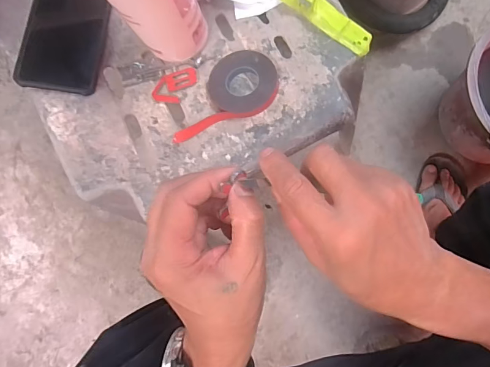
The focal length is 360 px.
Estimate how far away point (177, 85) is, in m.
0.443
